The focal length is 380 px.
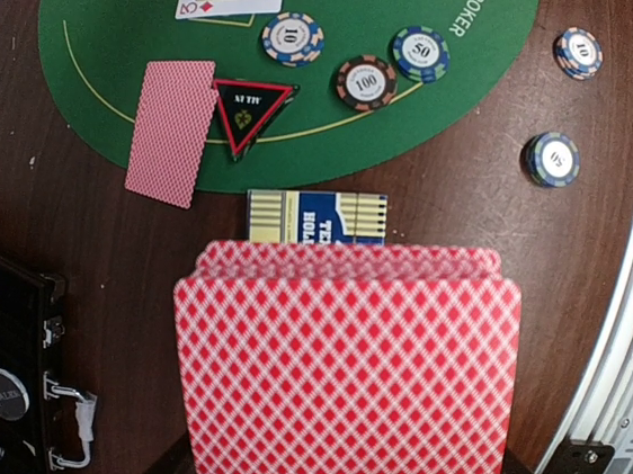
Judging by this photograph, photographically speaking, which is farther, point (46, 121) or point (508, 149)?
point (46, 121)

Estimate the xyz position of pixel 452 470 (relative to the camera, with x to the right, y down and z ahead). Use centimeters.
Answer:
(2.5, 4.5, 6.0)

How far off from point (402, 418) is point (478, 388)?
0.014m

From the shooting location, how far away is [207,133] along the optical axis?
25.8 cm

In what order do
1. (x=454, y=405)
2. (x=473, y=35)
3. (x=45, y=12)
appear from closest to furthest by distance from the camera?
(x=454, y=405) → (x=473, y=35) → (x=45, y=12)

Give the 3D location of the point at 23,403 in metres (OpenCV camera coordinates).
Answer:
(-0.312, 0.172, 0.291)

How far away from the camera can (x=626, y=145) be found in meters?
0.233

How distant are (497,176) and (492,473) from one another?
23.1 cm

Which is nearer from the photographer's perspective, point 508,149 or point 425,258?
point 425,258

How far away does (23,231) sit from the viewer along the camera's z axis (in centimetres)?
29.1

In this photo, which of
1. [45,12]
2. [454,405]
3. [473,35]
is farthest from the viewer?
[45,12]

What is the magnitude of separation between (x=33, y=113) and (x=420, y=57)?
347mm

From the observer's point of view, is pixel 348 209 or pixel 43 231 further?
pixel 43 231

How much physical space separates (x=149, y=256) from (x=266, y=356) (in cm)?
24.6

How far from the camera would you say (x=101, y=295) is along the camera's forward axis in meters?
0.285

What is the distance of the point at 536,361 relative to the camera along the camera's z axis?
0.833ft

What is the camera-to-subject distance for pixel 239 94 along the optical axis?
24.9 centimetres

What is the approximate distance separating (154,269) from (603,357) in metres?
0.379

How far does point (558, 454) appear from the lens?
0.825ft

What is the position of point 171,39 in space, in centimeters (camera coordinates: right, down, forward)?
(-11.7, -15.7, 26.1)

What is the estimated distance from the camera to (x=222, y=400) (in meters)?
0.065

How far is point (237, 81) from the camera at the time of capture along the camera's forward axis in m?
0.249

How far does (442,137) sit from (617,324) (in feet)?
0.721
